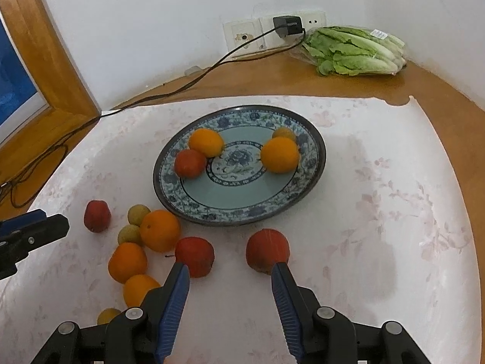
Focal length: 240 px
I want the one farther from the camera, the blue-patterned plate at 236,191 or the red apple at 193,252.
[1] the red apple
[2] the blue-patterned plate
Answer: 2
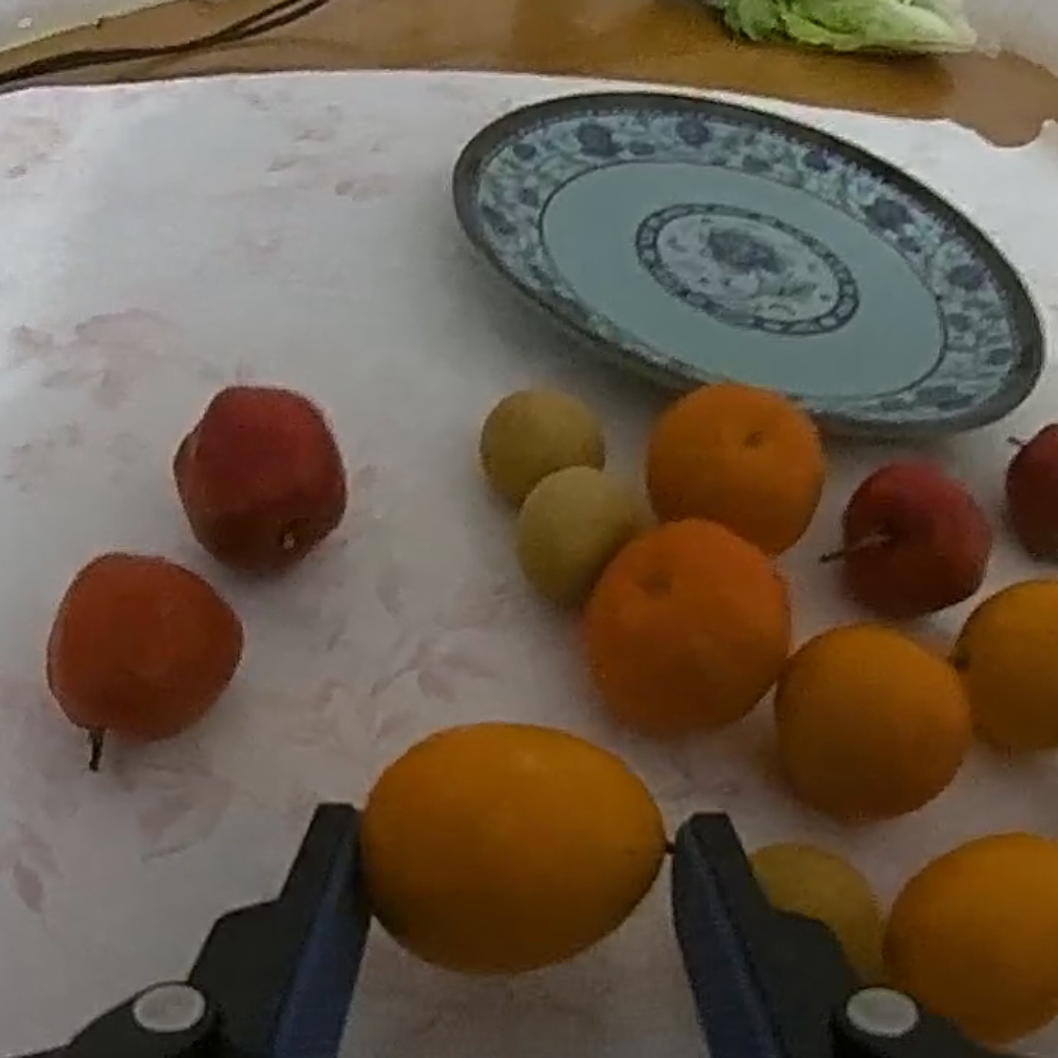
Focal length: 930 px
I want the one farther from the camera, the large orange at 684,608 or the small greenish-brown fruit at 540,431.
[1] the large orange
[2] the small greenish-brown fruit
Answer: 2
